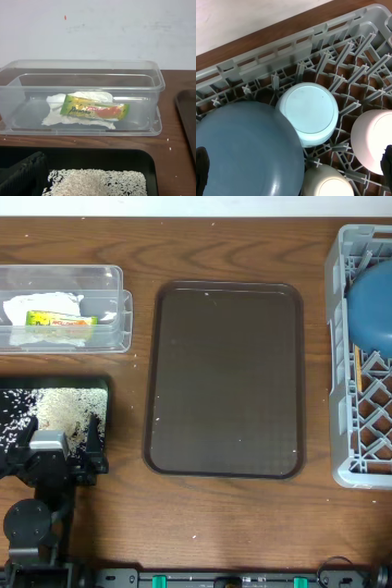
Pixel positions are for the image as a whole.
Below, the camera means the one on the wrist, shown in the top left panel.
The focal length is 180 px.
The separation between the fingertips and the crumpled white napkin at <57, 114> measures 25.7 centimeters.
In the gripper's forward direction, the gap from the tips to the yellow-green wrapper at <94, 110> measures 20.7 centimeters.
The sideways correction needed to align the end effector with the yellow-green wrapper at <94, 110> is 5.2 centimeters left.
